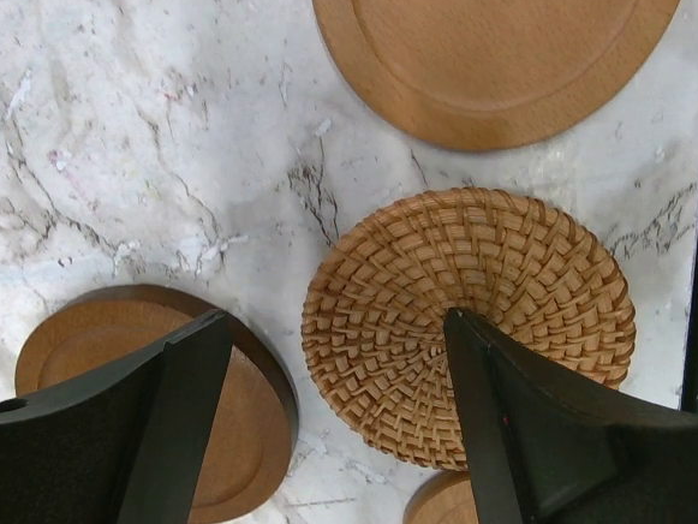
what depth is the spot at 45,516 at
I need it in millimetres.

65 mm

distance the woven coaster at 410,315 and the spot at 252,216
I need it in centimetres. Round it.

6 cm

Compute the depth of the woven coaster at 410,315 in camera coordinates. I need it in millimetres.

150 mm

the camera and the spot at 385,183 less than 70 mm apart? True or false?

false

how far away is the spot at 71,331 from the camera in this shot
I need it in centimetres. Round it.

17 cm

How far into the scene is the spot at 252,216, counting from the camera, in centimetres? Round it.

15 cm

